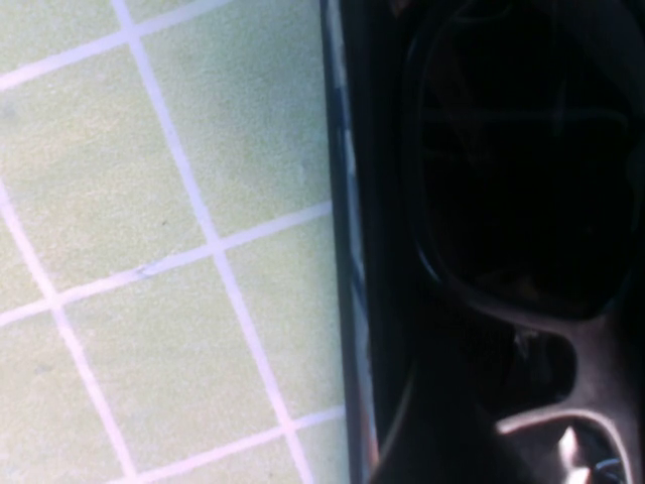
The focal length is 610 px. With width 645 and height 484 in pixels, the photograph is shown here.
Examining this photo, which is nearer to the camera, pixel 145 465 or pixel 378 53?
pixel 378 53

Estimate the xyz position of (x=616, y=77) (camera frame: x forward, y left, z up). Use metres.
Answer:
(0.129, -0.062, 0.037)

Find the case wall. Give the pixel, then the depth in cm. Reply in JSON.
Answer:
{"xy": [348, 252], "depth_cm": 13.7}

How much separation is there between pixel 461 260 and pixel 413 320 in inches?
0.67

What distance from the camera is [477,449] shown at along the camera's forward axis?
0.236ft

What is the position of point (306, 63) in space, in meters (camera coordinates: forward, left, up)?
(0.129, 0.003, 0.040)

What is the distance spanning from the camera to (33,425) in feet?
0.481

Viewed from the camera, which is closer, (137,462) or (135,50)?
(135,50)

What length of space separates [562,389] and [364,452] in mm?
48

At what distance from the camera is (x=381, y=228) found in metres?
0.134

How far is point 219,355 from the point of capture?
14.3 cm

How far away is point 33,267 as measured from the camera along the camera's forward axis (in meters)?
0.138

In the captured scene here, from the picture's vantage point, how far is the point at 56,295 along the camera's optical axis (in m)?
0.140

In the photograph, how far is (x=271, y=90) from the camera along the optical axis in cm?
13.0

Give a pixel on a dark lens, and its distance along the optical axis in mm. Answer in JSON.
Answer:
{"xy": [514, 172], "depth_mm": 132}

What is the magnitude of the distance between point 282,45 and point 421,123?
0.034 meters

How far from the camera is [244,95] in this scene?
130 millimetres

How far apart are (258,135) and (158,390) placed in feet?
0.211
